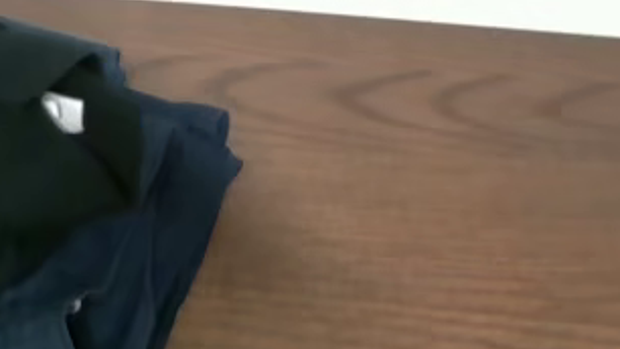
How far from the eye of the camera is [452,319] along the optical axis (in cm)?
49.0

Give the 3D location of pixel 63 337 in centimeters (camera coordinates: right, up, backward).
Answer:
(-12.7, -8.4, -33.1)

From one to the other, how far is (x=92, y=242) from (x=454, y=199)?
0.299 m

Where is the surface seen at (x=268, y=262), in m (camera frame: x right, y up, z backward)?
(-0.031, -0.066, -0.489)

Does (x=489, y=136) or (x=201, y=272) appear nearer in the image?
(x=201, y=272)

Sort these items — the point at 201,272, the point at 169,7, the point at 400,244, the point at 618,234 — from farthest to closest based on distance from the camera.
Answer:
the point at 169,7, the point at 618,234, the point at 400,244, the point at 201,272

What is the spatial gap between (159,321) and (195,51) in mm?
264

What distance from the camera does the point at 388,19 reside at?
66.2 cm

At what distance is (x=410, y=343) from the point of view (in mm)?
473

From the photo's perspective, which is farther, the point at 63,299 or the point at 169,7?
the point at 169,7

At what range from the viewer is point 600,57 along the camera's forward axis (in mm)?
691

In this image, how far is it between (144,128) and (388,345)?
23.1 centimetres

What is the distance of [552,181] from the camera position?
58.6 cm

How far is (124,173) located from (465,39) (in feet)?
1.281

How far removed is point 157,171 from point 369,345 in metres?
0.193

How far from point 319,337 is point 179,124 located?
18.9 cm

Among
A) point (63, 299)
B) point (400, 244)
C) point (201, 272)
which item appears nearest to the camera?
point (63, 299)

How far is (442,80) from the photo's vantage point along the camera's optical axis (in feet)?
2.066

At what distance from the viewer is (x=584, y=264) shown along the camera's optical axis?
21.31 inches

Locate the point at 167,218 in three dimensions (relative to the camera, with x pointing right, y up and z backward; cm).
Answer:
(-9.8, -3.0, -44.9)

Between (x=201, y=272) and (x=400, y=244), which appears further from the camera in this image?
(x=400, y=244)

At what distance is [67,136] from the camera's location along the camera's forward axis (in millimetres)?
399

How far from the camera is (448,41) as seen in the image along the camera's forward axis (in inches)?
26.04
